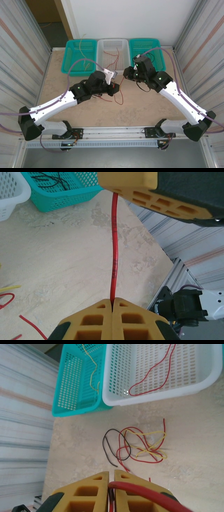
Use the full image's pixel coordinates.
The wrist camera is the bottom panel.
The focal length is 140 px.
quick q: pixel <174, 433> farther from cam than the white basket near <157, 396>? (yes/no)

yes

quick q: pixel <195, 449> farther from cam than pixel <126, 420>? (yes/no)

no

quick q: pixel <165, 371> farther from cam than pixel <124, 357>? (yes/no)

no

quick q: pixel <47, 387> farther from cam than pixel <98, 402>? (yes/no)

yes

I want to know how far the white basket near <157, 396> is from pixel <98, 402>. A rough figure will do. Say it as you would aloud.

seventeen centimetres

